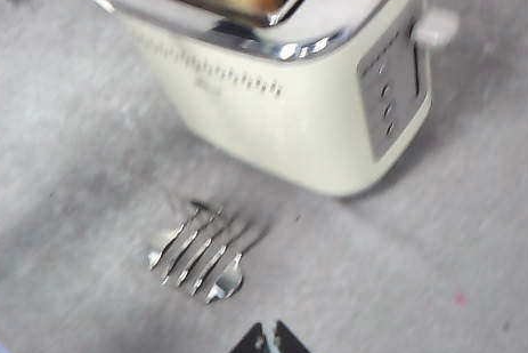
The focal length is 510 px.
### If the grey lever knob located at (438, 25) shifted slightly right in the frame, would the horizontal distance between the grey lever knob located at (438, 25) and the toaster located at (309, 89) shrink?
No

### Compared with the toaster located at (309, 89), which side edge of the frame is the grey lever knob located at (438, 25) farther from, left or right?
Left

